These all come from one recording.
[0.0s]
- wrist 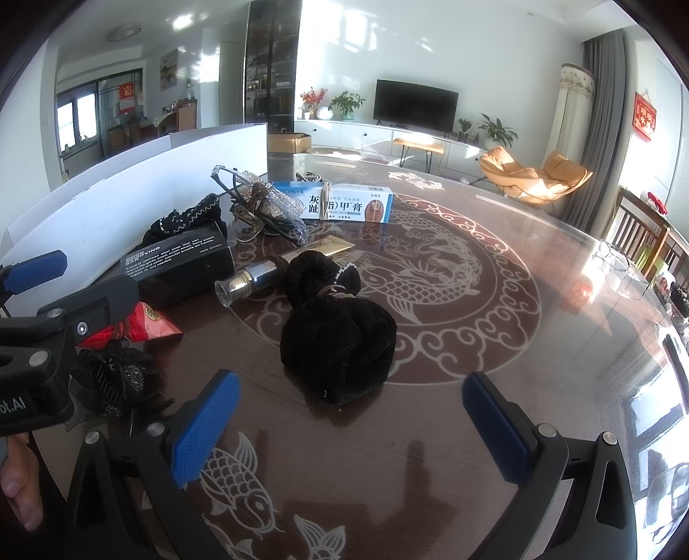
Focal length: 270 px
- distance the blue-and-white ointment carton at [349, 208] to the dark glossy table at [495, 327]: 20.2 centimetres.
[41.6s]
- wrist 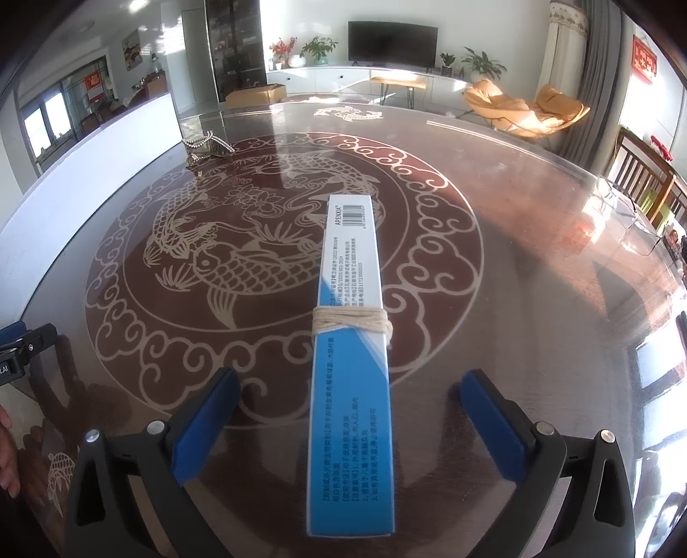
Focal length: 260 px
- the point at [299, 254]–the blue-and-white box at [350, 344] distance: 8.8 centimetres.
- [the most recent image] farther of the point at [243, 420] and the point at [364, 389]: The point at [243, 420].
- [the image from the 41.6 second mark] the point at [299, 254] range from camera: 16.1 centimetres.
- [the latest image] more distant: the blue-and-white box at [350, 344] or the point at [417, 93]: The point at [417, 93].
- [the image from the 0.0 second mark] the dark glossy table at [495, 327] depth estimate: 19.7 centimetres.
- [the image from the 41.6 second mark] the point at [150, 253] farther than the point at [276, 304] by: 2.7 centimetres.
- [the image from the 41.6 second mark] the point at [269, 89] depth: 203.2 centimetres.
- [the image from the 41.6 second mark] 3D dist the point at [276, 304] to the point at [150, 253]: 12.8 centimetres.
